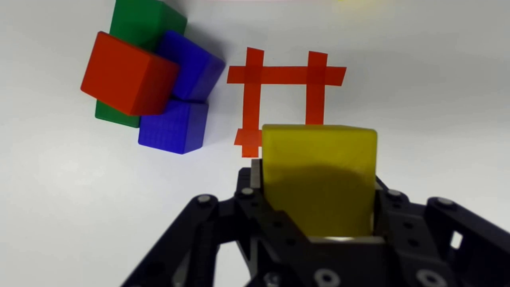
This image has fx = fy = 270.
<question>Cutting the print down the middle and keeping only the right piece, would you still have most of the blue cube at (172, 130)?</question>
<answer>no</answer>
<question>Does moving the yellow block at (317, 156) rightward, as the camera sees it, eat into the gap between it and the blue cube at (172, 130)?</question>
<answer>no</answer>
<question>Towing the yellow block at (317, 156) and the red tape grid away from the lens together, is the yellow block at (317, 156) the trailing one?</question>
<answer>yes</answer>
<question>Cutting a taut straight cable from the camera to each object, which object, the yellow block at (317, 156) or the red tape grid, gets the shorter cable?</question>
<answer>the yellow block</answer>
